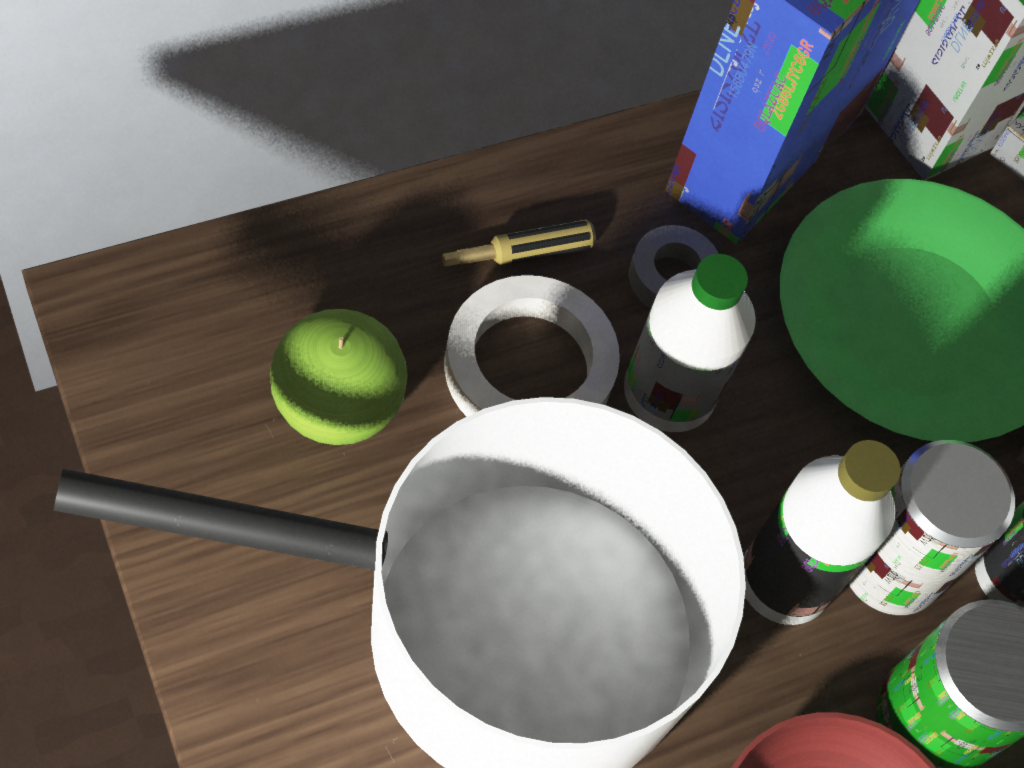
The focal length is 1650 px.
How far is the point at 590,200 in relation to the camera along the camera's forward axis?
1131mm

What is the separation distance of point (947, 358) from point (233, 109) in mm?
695

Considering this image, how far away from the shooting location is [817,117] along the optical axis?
1.061m

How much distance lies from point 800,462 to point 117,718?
85.6cm

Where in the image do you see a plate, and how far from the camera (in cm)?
(912,308), 111.7 cm

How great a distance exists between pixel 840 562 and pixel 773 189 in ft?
0.978

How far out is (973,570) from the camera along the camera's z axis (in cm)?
103.8

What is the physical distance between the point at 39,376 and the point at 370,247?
2.560 feet

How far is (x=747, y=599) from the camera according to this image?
39.75 inches

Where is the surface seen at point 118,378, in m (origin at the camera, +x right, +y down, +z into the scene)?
(-0.245, -0.003, 1.027)

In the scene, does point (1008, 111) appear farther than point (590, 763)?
Yes

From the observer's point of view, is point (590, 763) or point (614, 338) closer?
point (590, 763)

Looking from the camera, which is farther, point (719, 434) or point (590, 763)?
point (719, 434)

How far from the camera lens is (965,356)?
1.105 meters

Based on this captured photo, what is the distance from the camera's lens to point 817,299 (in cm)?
110.5

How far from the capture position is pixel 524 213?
1.119m

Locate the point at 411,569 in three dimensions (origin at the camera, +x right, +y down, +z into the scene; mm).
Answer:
(-60, 111, 989)

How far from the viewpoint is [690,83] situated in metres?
1.745
